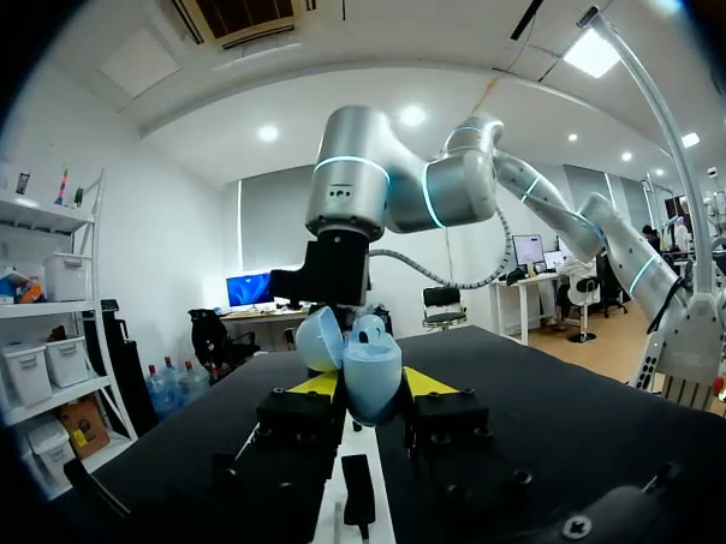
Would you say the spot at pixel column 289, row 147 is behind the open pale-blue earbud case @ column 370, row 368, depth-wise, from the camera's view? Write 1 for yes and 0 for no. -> 1
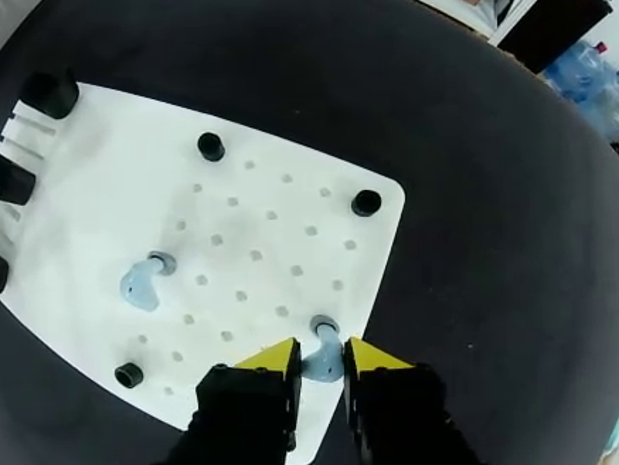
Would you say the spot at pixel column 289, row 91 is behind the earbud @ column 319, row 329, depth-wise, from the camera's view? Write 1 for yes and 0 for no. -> 1
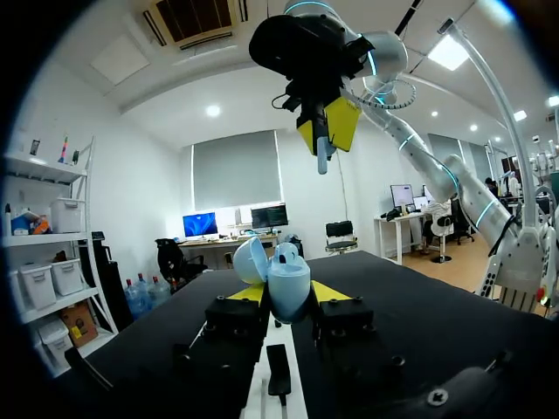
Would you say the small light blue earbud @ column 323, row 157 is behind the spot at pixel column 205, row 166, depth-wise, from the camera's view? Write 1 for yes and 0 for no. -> 0
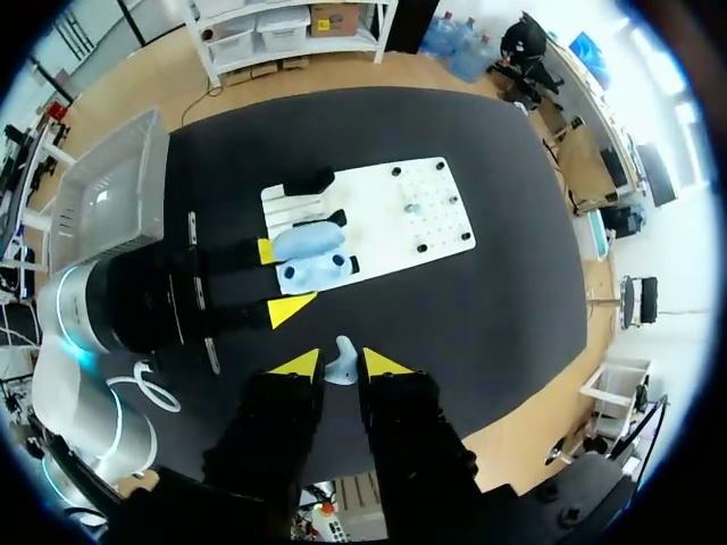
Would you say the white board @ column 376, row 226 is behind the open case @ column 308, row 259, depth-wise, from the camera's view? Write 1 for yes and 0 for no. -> 1
